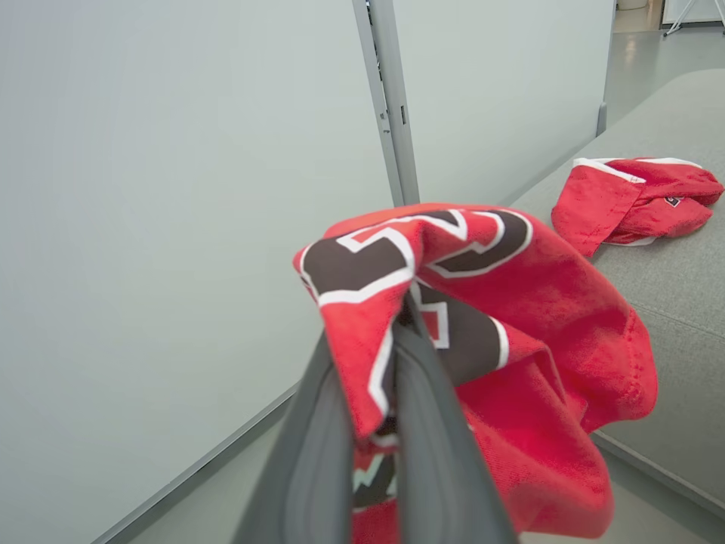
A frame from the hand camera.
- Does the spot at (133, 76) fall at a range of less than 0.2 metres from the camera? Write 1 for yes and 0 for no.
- 0
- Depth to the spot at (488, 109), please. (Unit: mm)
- Approx. 866 millimetres.
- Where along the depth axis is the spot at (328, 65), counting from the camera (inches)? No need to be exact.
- Approx. 22 inches.
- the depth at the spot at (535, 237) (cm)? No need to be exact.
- Approx. 12 centimetres.
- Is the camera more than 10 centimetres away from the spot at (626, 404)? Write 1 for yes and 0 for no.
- 1
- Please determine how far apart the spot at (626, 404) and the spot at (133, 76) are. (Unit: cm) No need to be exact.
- Approx. 54 centimetres.
